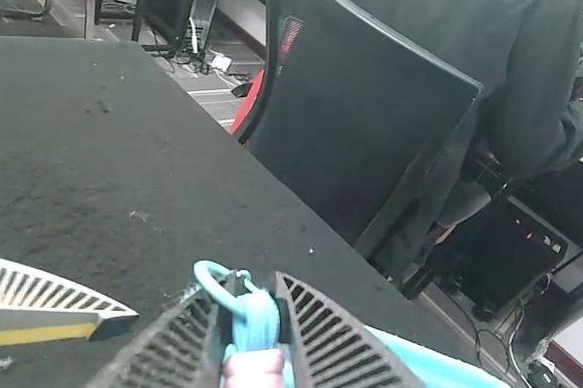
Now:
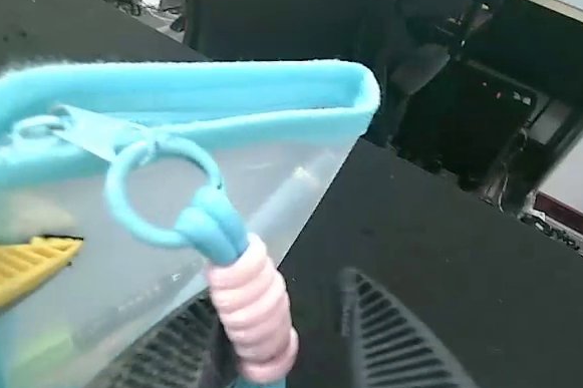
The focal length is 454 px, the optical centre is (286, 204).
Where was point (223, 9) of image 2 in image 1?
[288, 110]
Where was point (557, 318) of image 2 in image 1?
out of view
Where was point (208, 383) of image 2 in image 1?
on the gripper
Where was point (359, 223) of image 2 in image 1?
hidden
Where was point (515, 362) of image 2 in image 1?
out of view
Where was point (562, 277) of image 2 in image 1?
out of view
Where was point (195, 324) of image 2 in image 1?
on the gripper
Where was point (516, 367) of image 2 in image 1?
out of view
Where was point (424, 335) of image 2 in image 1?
on the gripper
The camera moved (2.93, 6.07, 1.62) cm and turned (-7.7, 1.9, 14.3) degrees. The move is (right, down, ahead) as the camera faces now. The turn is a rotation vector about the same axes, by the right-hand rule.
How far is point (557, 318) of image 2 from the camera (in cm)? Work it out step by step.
Same point in image 1: out of view, so can't triangulate
Estimated depth: about 35.5 cm
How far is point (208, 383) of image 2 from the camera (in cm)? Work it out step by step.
Same point in image 1: it moves with the camera, so can't triangulate
Estimated depth: about 9.0 cm
